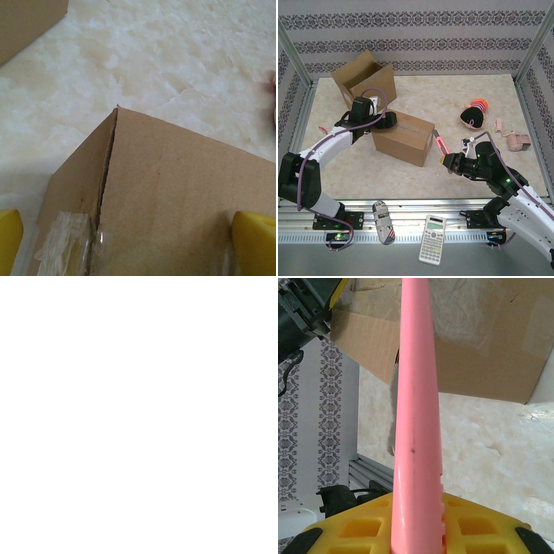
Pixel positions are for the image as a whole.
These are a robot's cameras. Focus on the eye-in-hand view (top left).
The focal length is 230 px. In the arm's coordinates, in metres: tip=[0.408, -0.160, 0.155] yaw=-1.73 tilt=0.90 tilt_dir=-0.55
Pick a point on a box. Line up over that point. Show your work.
Box: pixel (186, 190)
Spot straight below the gripper: (126, 222)
Gap right in the image ≈ 0.019 m
Gap up in the image ≈ 0.013 m
Image right, in the arm's axes = (cos(yaw), sin(yaw)) = (cos(-1.73), sin(-1.73)) = (-0.159, -0.987)
Image up, in the arm's axes = (-sin(yaw), cos(yaw)) = (0.987, -0.159)
Move = gap right × image right + gap up × image up = 0.019 × (-0.159, -0.987) + 0.013 × (0.987, -0.159) = (0.010, -0.021) m
Target = tip + move = (0.408, -0.160) + (0.010, -0.021) = (0.418, -0.181) m
Length of the move = √(0.010² + (-0.021)²) = 0.023 m
Lined up before moving (within 0.02 m)? 0.023 ≥ 0.02, so no
